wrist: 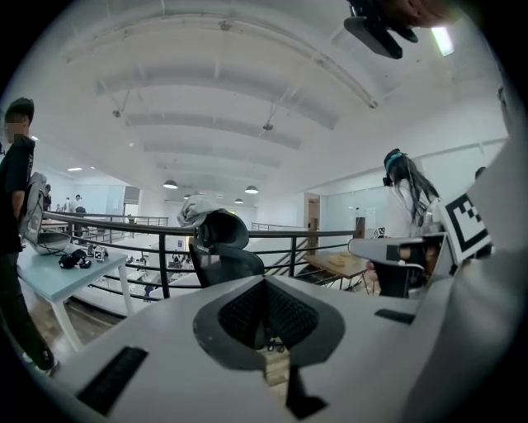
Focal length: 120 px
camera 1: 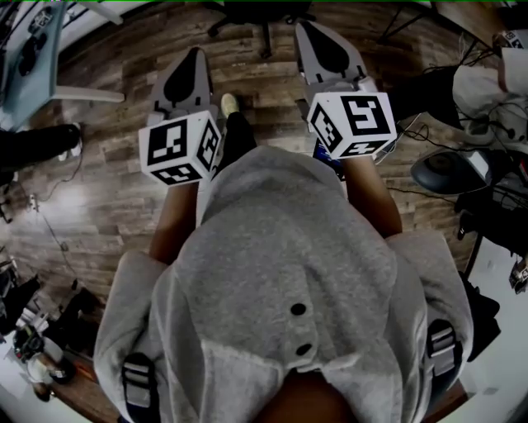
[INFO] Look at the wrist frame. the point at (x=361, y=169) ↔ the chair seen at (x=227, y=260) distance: 2.79 meters.
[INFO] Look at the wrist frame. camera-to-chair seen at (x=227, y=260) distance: 0.49 meters.
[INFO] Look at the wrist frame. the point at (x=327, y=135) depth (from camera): 2.78 meters.
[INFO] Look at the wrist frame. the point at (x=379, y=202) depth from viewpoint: 2.99 meters.
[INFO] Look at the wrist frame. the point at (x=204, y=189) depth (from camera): 6.53 meters.
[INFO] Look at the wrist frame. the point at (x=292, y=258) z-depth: 1.49 meters.
